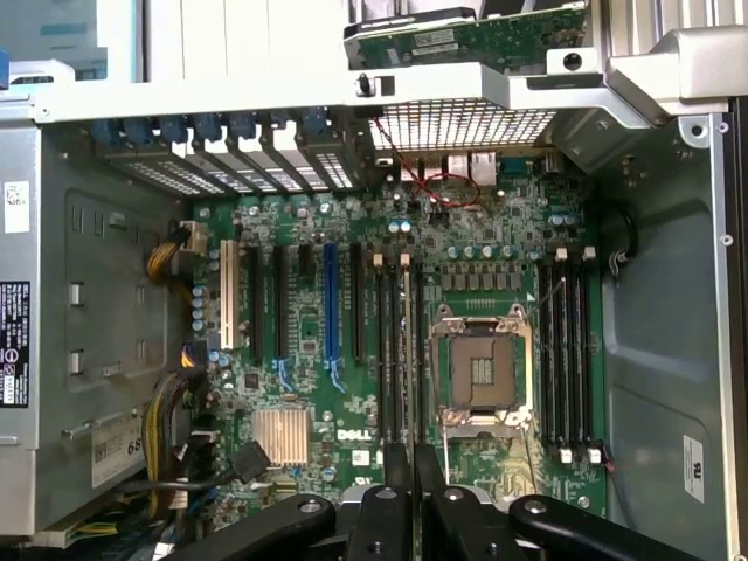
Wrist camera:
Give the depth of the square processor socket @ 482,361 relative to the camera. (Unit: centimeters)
The camera is 35.5cm from the square processor socket @ 482,361.
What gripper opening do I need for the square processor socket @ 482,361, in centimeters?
Looks like 4.9cm.
